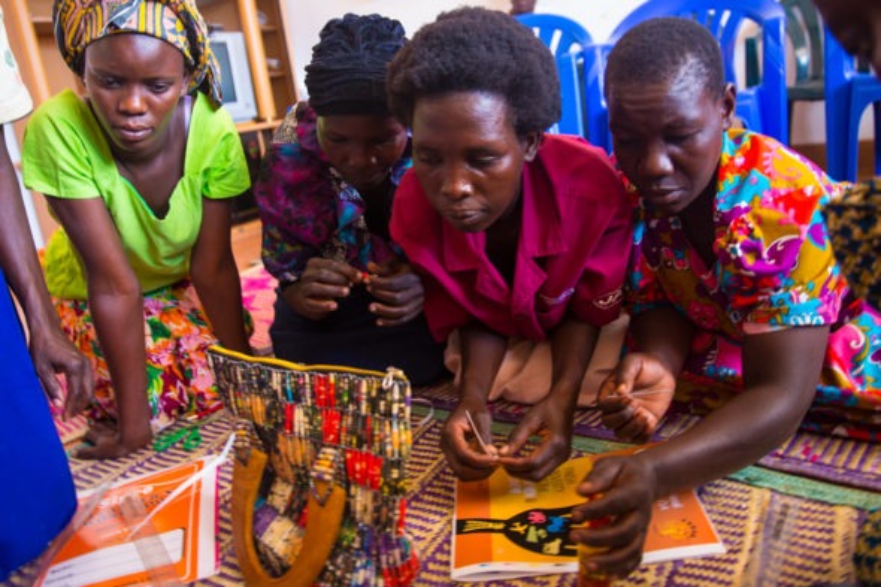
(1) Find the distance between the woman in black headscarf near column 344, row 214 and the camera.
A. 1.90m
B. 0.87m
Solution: A
